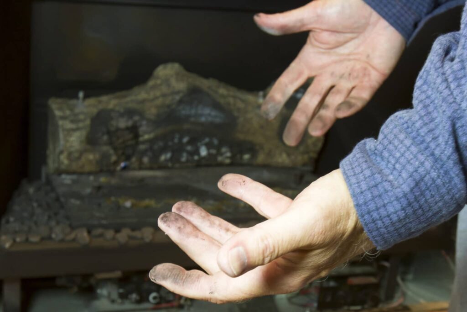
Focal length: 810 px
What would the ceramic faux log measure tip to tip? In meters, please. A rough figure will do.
0.5 m
